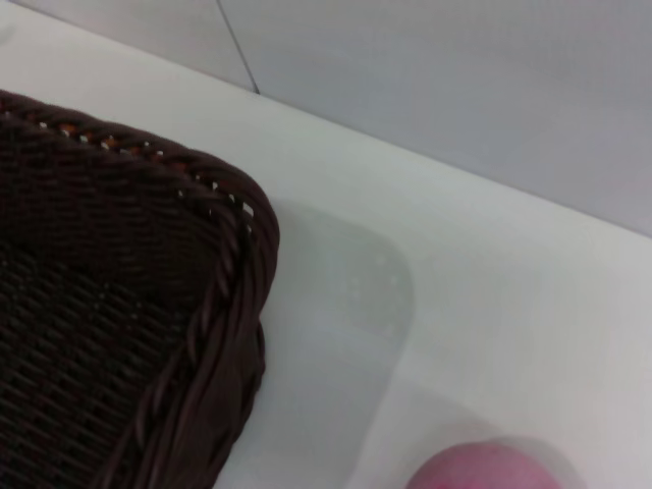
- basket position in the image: (122, 306)
